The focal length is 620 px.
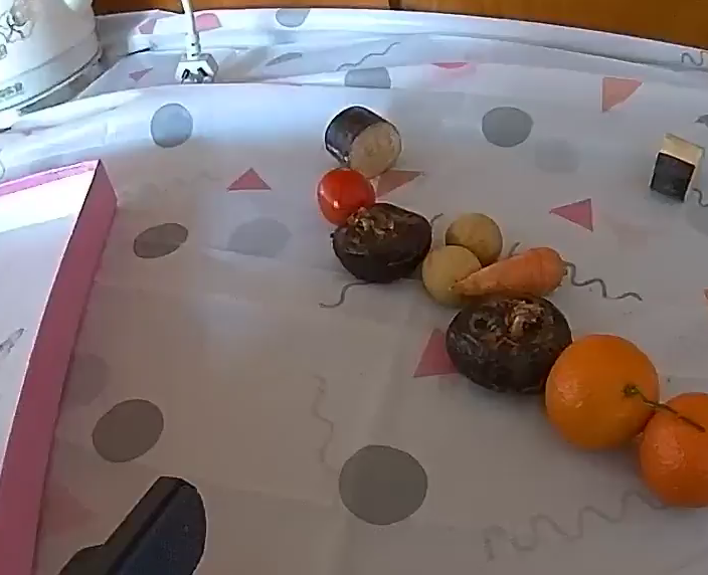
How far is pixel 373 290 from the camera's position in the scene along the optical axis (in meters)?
0.283

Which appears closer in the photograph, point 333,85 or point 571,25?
point 333,85

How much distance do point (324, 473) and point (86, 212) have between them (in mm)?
188

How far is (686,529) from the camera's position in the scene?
17.6 cm

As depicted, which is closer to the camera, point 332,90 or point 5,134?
point 332,90

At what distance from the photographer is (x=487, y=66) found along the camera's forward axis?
37.4 cm

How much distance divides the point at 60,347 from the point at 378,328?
0.464 ft

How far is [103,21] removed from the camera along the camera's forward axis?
565 millimetres

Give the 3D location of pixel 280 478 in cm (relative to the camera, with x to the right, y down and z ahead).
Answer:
(-2.8, 6.7, 21.2)

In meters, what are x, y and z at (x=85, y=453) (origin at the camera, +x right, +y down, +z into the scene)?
(-0.109, 0.064, 0.225)

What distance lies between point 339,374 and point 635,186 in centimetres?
21.0

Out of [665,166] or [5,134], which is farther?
[5,134]

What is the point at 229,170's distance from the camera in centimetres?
36.8

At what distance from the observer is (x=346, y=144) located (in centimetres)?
33.6

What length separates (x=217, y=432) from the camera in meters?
0.230

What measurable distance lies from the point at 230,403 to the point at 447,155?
206mm

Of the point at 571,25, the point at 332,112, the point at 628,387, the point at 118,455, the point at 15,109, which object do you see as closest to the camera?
the point at 628,387

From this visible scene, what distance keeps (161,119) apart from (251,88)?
6.6 cm

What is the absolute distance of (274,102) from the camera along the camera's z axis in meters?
0.393

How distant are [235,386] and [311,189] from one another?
0.141m

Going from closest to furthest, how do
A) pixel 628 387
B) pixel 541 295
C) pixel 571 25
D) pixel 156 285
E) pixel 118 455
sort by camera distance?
pixel 628 387, pixel 118 455, pixel 541 295, pixel 156 285, pixel 571 25

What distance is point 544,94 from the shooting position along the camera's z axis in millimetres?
368

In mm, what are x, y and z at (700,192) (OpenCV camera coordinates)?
(201, -58, 320)
